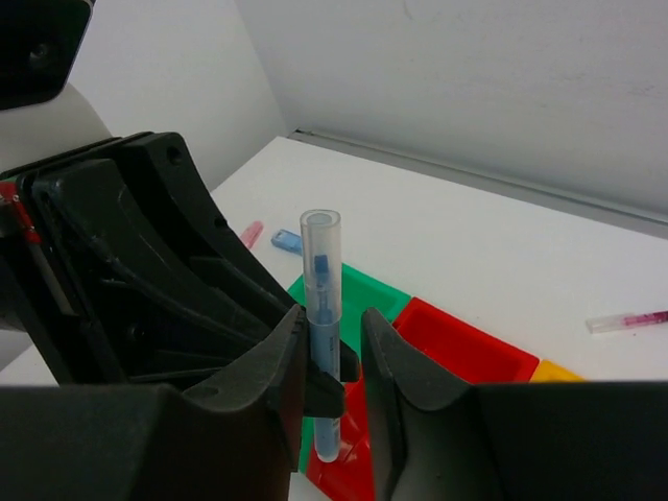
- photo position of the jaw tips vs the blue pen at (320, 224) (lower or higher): lower
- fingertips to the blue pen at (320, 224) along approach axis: 0.5 centimetres
